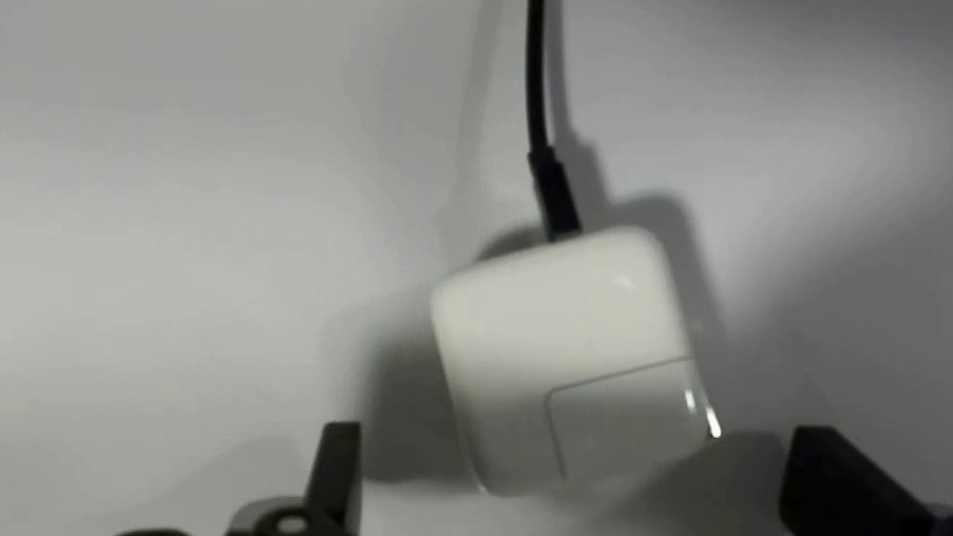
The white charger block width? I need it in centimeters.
4.5
